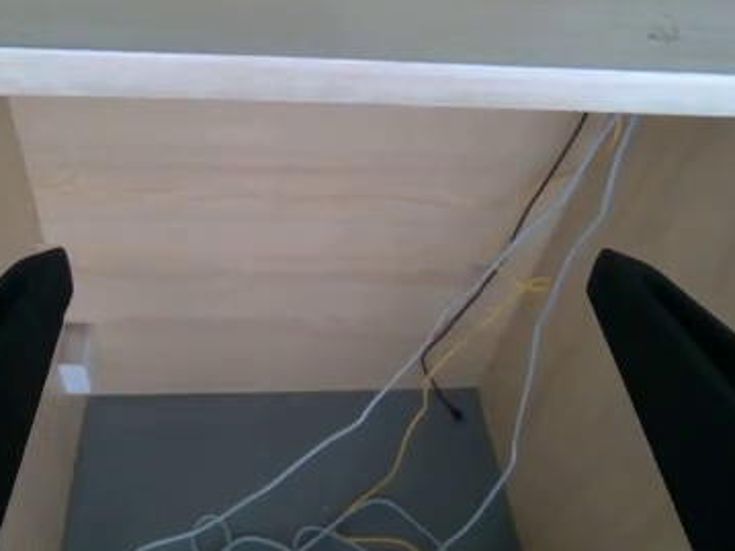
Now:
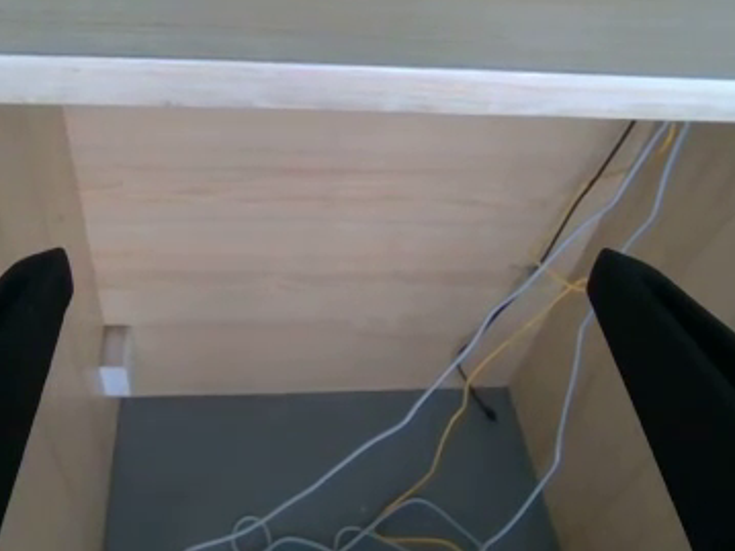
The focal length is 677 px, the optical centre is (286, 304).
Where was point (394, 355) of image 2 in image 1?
[357, 355]
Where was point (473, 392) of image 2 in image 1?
[438, 392]
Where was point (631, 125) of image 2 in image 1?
[583, 121]
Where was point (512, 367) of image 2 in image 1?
[480, 368]
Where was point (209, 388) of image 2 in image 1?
[173, 386]
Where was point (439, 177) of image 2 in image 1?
[390, 175]
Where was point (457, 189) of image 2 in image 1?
[409, 188]
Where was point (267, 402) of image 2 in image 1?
[231, 401]
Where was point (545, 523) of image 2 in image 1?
[507, 524]
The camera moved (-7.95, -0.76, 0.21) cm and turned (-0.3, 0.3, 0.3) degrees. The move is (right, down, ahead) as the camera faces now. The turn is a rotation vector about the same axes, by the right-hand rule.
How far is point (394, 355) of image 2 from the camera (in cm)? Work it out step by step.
Match in image 1: (357, 355)
Lens distortion: small
Without the rotation = (357, 355) rotated by (0.3, -0.3, -0.3) degrees = (354, 351)
Shift in x = 354 - 394 = -40 px
Pixels from centre = 354 - 286 = 68 px
Depth = (focal length * move right - pixels from centre * move ahead) / shift = (677 * (-7.95) - 68 * 0.21) / (-40) = (-5382.15 - 14.28) / (-40) = -5396.43 / (-40) = 134.9 cm
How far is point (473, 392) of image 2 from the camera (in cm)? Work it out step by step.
Match in image 1: (438, 392)
Lens distortion: small
Without the rotation = (438, 392) rotated by (0.3, -0.3, -0.3) degrees = (435, 388)
Shift in x = 435 - 473 = -38 px
Pixels from centre = 435 - 286 = 149 px
Depth = (focal length * move right - pixels from centre * move ahead) / shift = (677 * (-7.95) - 149 * 0.21) / (-38) = (-5382.15 - 31.29) / (-38) = -5413.44 / (-38) = 142.5 cm
